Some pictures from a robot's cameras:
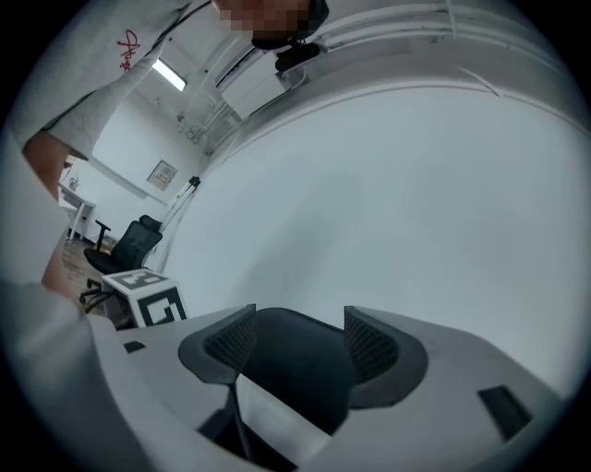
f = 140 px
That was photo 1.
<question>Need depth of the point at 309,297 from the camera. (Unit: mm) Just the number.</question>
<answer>311</answer>
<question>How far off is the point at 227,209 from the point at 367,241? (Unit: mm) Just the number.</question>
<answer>770</answer>
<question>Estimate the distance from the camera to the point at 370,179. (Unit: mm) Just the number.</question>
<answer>348</answer>
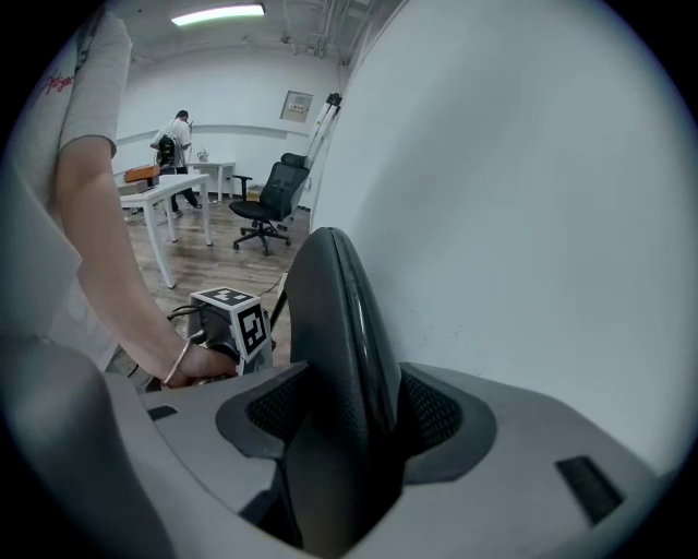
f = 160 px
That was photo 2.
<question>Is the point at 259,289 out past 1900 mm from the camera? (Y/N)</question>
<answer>N</answer>
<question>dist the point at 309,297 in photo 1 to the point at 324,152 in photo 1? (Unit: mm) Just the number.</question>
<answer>531</answer>
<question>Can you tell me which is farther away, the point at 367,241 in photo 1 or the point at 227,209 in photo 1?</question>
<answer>point at 227,209 in photo 1</answer>
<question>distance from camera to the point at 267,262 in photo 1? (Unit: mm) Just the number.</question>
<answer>425</answer>
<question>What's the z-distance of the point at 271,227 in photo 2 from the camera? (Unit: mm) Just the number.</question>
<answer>1860</answer>
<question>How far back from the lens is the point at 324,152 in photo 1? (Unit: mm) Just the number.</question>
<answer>510</answer>
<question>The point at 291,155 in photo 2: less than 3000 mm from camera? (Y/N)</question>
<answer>Y</answer>
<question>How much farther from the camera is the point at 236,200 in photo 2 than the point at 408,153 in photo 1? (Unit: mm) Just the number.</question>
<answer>2325</answer>
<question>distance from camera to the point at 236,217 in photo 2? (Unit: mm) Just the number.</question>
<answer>2085</answer>
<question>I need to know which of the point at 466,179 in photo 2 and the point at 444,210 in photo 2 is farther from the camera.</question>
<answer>point at 444,210 in photo 2</answer>
